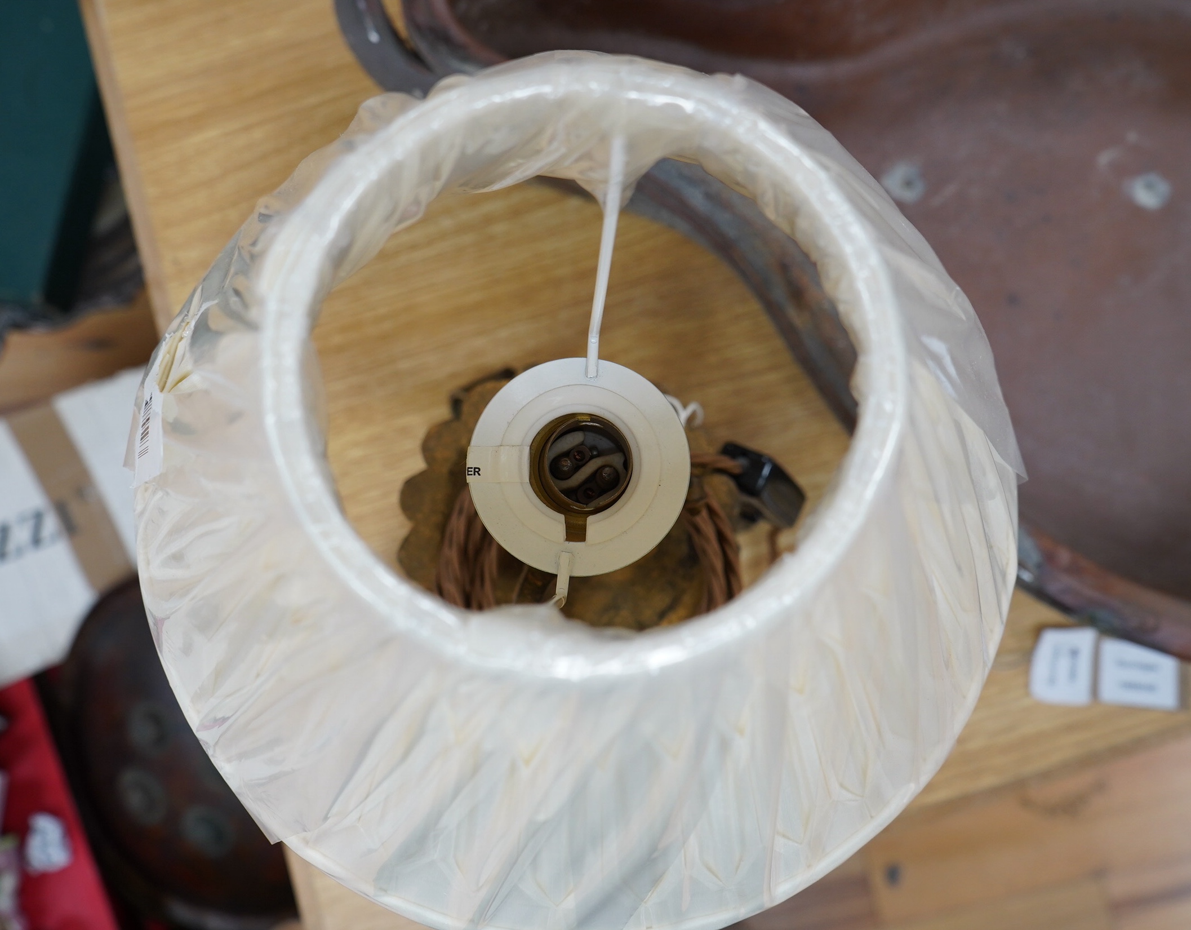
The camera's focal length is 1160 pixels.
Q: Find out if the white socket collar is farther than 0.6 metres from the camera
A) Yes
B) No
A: B
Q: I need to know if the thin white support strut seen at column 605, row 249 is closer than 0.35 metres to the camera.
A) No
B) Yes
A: B
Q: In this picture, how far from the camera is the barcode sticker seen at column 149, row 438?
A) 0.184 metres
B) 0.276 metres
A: B
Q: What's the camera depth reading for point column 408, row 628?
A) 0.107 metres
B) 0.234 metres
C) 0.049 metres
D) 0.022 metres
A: B
